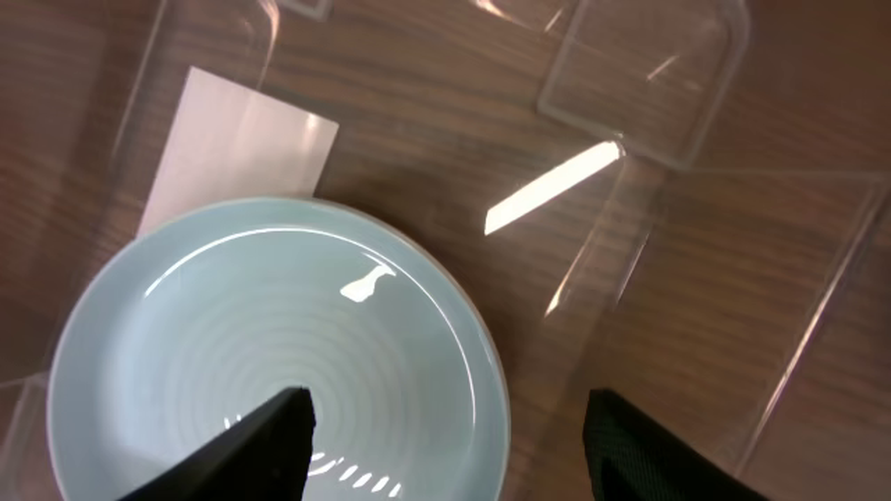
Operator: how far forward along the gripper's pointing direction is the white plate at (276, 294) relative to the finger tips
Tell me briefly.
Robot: 3.7 inches more.
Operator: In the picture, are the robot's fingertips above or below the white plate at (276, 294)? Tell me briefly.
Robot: In the picture, the robot's fingertips are below the white plate at (276, 294).
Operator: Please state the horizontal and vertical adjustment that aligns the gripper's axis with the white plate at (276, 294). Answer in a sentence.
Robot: It's 2.8 inches left and 1.0 inches down in the gripper's frame.
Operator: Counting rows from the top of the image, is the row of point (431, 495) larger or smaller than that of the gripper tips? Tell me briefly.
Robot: The row number is larger for point (431, 495).
